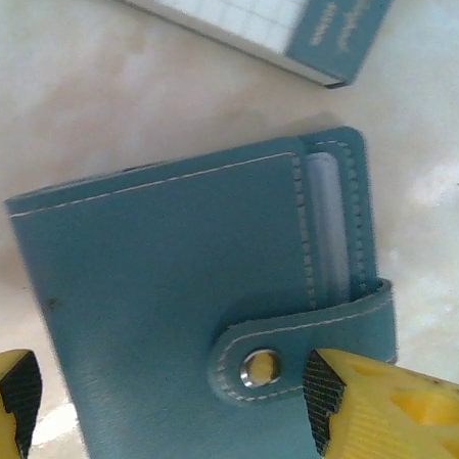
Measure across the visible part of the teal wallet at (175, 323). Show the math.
True span ~ 8.1 cm
Endpoints: (54, 348), (387, 280)
Apparent span = sqrt((387 - 54)**2 + (348 - 280)**2) = 340 px
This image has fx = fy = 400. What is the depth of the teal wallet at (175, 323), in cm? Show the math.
Distance from the camera = focal length * true span / apparent span = 400 * 8.1 / 340 = 9.5 cm
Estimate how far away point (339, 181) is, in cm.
9.1
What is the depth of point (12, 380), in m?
0.080
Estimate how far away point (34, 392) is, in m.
0.091
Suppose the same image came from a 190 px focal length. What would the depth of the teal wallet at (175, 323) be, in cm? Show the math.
Distance from the camera = focal length * true span / apparent span = 190 * 8.1 / 340 = 4.5 cm
